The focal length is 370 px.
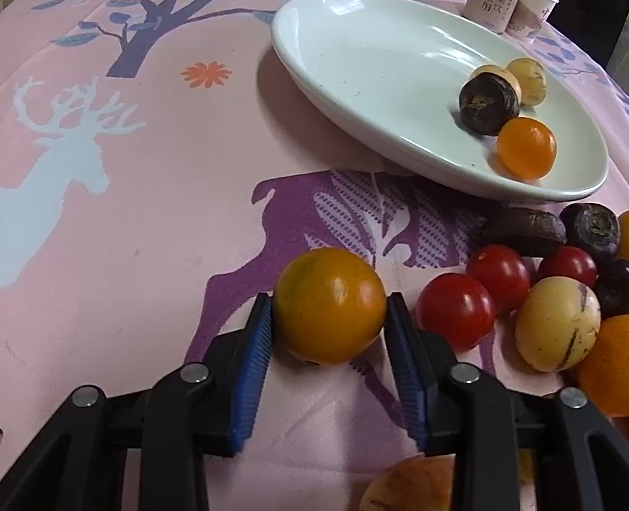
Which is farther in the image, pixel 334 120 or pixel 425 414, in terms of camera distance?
pixel 334 120

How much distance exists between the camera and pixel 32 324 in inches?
4.34

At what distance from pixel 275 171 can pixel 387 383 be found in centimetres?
11.0

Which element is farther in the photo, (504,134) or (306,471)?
(504,134)

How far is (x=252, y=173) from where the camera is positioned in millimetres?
173

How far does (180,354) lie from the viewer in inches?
4.76

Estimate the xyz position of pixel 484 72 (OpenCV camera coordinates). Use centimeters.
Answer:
(10.9, -11.4, 19.6)

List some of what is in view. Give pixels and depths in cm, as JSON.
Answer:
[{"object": "bench", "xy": [94, 239], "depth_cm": 13.7}, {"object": "small orange", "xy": [526, 147], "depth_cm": 17.4}, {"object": "yellow-orange fruit", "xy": [330, 305], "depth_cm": 10.5}, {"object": "white plate", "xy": [393, 71], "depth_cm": 24.0}]

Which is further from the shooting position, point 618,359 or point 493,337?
point 493,337

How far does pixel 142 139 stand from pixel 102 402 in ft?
0.487

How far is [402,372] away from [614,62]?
1829mm

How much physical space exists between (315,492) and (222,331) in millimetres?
65

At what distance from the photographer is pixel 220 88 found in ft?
0.677

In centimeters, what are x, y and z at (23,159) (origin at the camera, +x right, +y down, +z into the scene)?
(-15.7, -4.6, 14.7)

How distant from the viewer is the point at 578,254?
0.146m

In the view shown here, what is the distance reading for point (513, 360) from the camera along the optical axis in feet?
0.459

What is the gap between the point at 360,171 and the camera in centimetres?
18.5

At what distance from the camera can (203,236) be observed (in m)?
0.150
